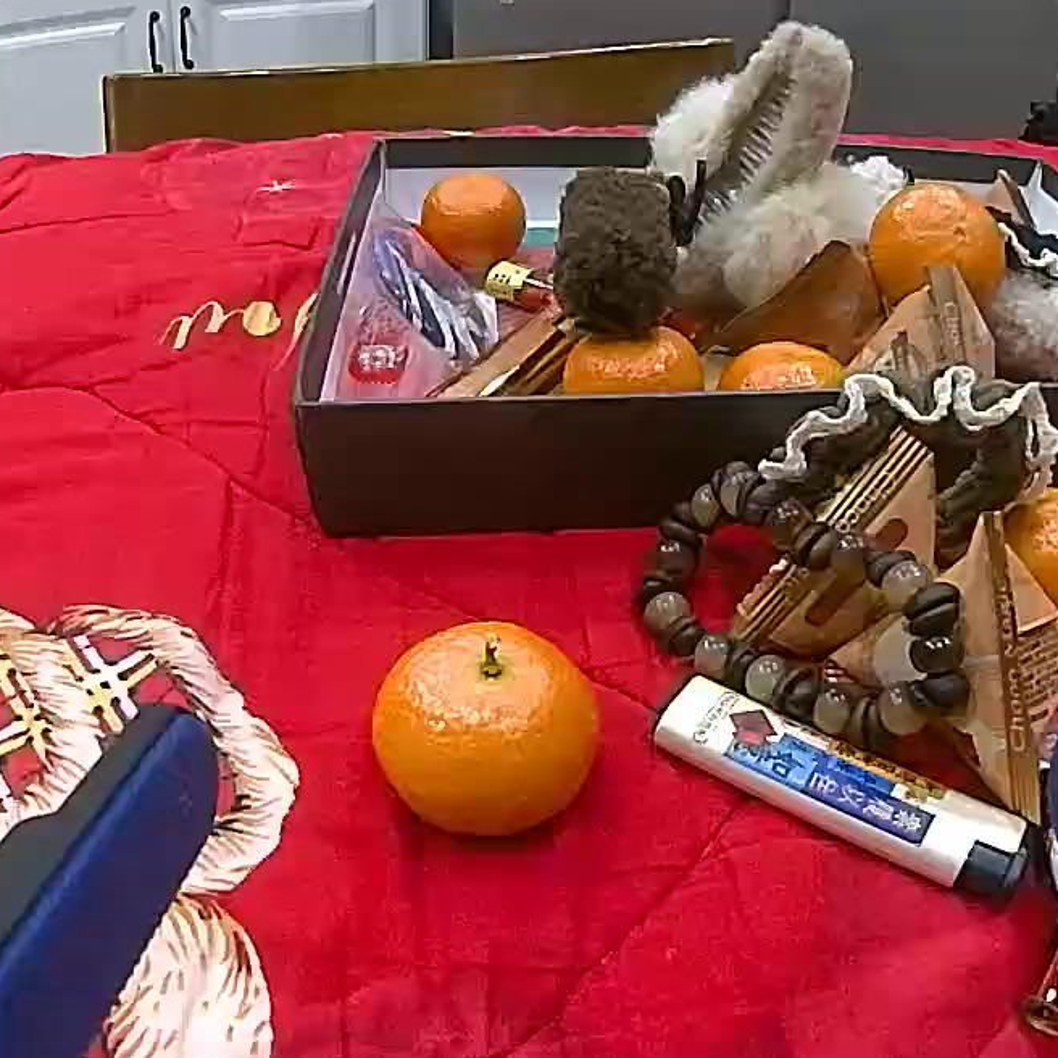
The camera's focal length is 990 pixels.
Q1. If you cut out the white plastic lighter and the lone tangerine seen at (487, 729) and pasted them in a row reversing their left-to-right order, which would be leftmost, the lone tangerine seen at (487, 729) or the white plastic lighter?
A1. the white plastic lighter

Q2. If we want the lone tangerine seen at (487, 729) and the white plastic lighter less likely to touch, which way should the white plastic lighter be nudged sideways in the picture, left or right?
A2. right

